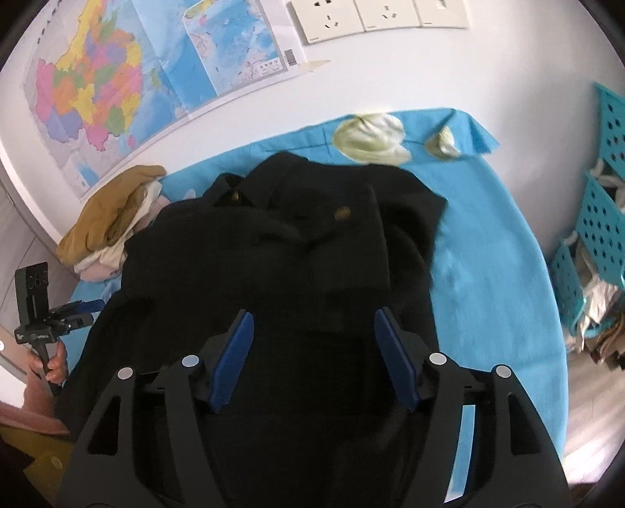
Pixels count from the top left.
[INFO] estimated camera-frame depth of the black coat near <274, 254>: 7.3 in.
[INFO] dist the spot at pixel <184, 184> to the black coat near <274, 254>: 16.5 in.
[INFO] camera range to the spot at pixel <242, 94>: 13.1 in.
